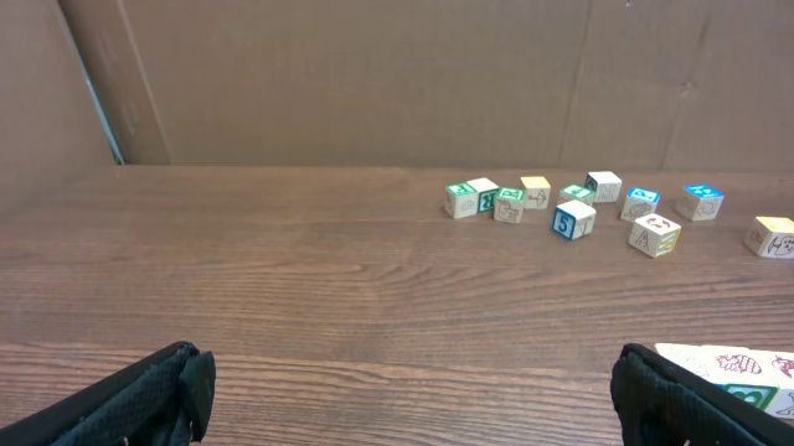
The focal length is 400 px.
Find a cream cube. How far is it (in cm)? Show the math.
Location: (771, 236)
Edge pixels: (769, 217), (769, 257)
Span in the image = 257 - 217 = 40 px
Real span ≈ 3.9 cm
Depth = focal length · real span / span in the image = 400 · 3.9 / 40 = 39.0 cm
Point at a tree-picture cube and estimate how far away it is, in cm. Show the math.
Location: (509, 206)
Edge pixels: (507, 220), (511, 189)
Span in the image = √((511 - 507)² + (220 - 189)²) = 31 px
Real span ≈ 3.7 cm
Depth = focal length · real span / span in the image = 400 · 3.7 / 31 = 47.7 cm
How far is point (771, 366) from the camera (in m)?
0.252
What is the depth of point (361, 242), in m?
0.441
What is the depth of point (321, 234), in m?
0.456
